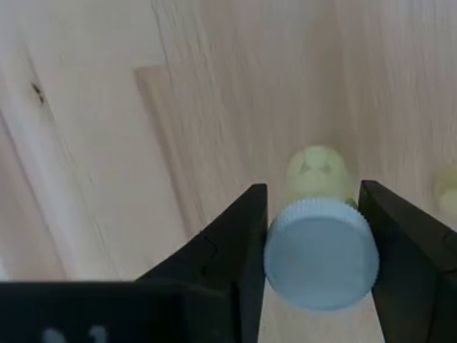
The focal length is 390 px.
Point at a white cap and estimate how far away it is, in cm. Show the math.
Pixel: (321, 254)
Endpoints: (321, 198), (321, 310)
Apparent span = 310 - 198 = 112 px
Real span ≈ 2.6 cm
Depth = focal length * real span / apparent span = 390 * 2.6 / 112 = 9.1 cm
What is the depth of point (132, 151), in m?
0.204
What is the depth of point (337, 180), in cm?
14.4
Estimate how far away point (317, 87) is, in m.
0.145
